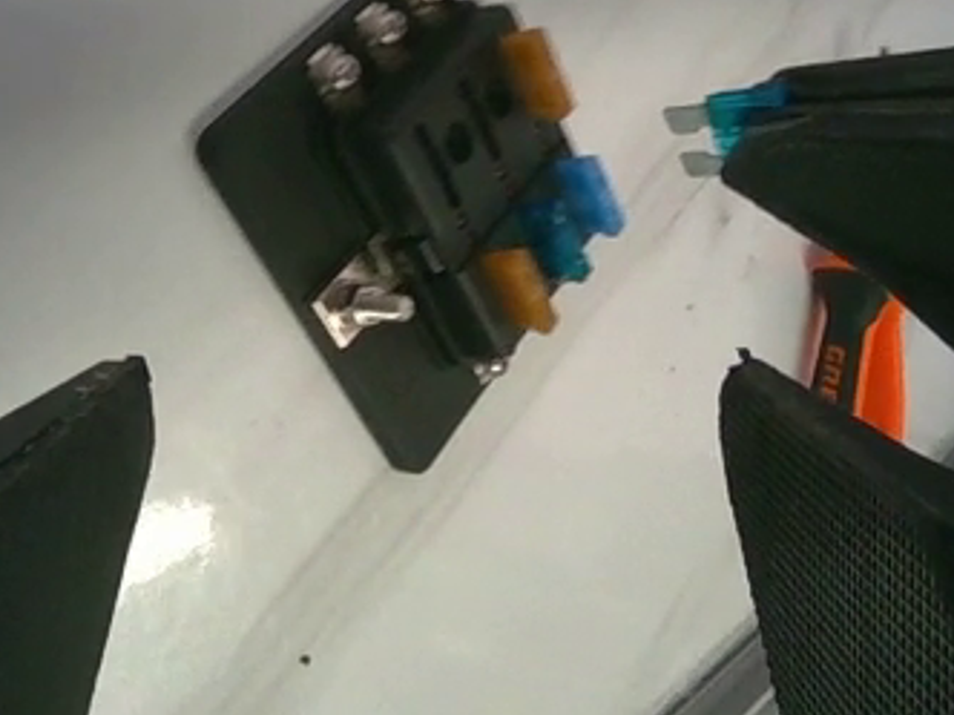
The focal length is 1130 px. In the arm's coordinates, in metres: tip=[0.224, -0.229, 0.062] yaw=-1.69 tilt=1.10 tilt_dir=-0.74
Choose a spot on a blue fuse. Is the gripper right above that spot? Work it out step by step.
Blue fuse: at (584, 182)
Spot straight below the gripper: (147, 331)
Gap right in the picture ~ 0.087 m
Gap up in the picture ~ 0.024 m
Picture right, in the arm's axes = (cos(yaw), sin(yaw)) = (cos(-1.69), sin(-1.69)) = (-0.119, -0.993)
Picture up, in the arm's axes = (-sin(yaw), cos(yaw)) = (0.993, -0.119)
Move = gap right * picture right + gap up * picture up = 0.087 * (-0.119, -0.993) + 0.024 * (0.993, -0.119) = (0.013, -0.089) m
New position = tip + move = (0.224, -0.229) + (0.013, -0.089) = (0.237, -0.318) m
Distance to move = sqrt(0.013**2 + (-0.089)**2) = 0.090 m
Lined up (within 0.02 m)? 0.090 >= 0.02, so no
